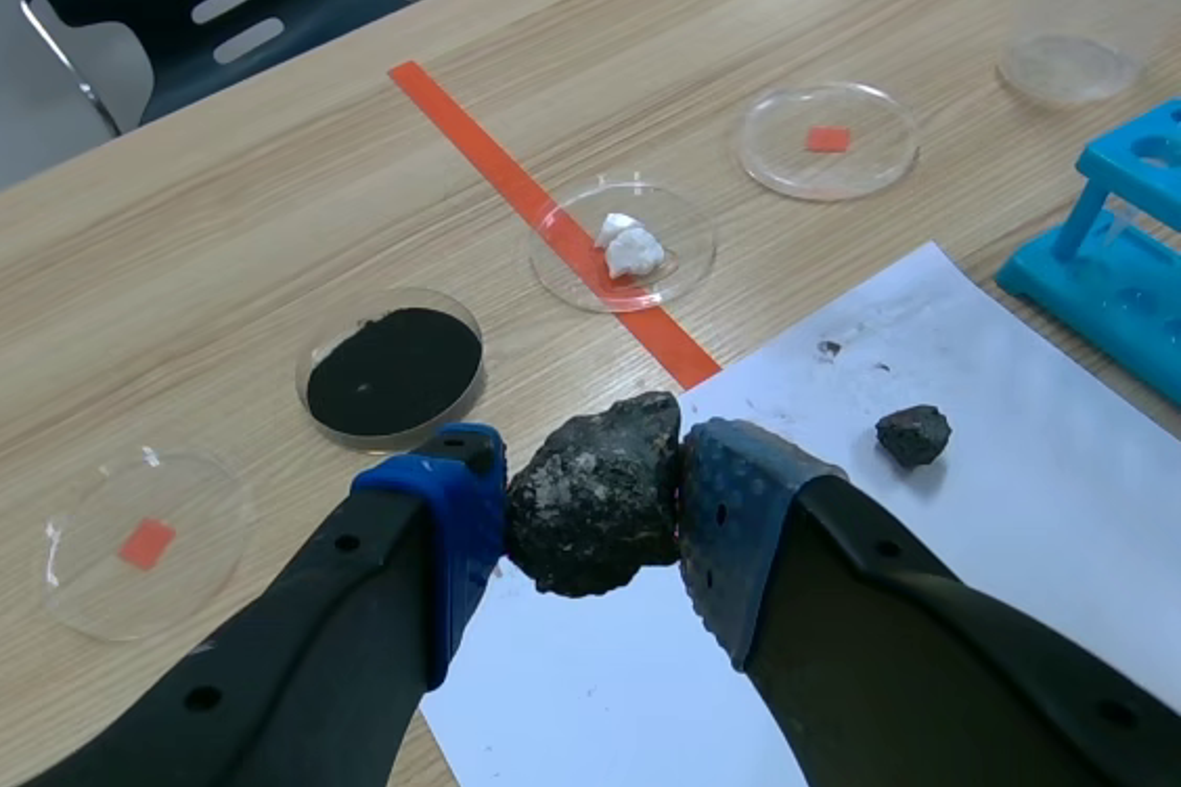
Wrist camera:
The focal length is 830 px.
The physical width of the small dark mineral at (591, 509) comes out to 2.7 centimeters.
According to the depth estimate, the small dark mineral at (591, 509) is 13.1 centimeters from the camera.
